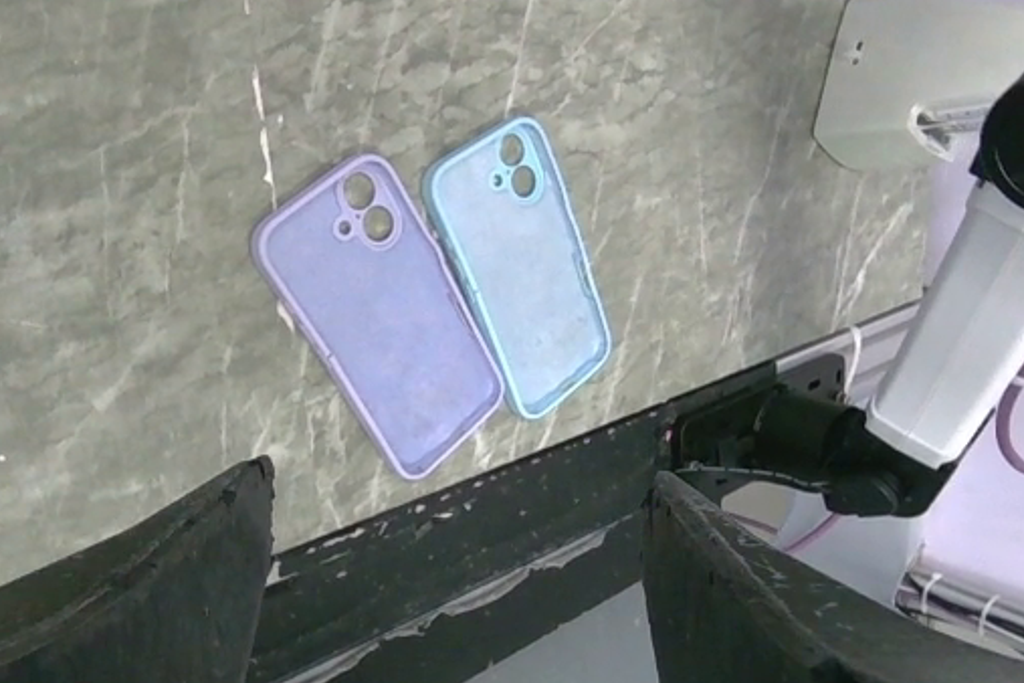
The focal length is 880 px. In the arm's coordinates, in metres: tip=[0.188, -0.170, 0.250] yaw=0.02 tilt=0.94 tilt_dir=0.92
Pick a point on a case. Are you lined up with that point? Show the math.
Case: pixel (366, 291)
Where the gripper would land, going straight down: (66, 322)
Offset right in the picture ≈ 0.129 m
Offset up in the picture ≈ 0.004 m
Picture right, in the arm's axes = (cos(yaw), sin(yaw)) = (cos(0.02), sin(0.02)) = (1.000, 0.020)
Picture up, in the arm's axes = (-sin(yaw), cos(yaw)) = (-0.020, 1.000)
Move = offset right × picture right + offset up × picture up = 0.129 × (1.000, 0.020) + 0.004 × (-0.020, 1.000) = (0.129, 0.007) m
New position = tip + move = (0.188, -0.170) + (0.129, 0.007) = (0.317, -0.163) m
Length of the move = √(0.129² + 0.007²) = 0.129 m
Lined up (within 0.02 m)? 0.129 ≥ 0.02, so no
